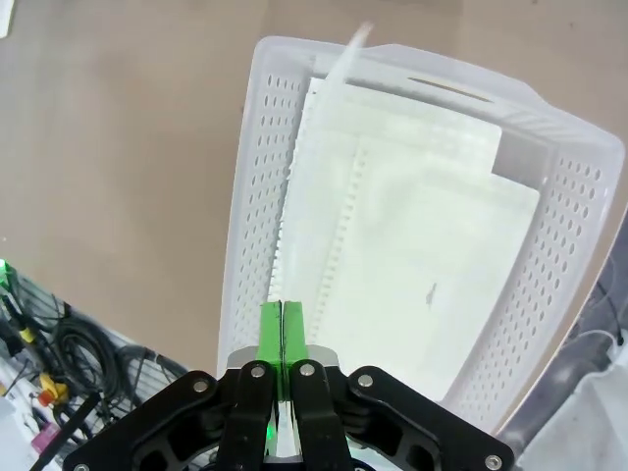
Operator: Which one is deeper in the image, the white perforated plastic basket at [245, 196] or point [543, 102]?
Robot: The white perforated plastic basket at [245, 196]
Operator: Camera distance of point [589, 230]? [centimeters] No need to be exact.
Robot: Approximately 16 cm
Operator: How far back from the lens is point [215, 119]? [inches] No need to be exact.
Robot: Approximately 10 in
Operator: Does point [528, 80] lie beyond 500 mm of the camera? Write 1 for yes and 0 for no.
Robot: 0
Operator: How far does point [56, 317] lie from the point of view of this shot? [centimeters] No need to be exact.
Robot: Approximately 62 cm
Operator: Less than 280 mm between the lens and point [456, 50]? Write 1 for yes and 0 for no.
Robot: 1
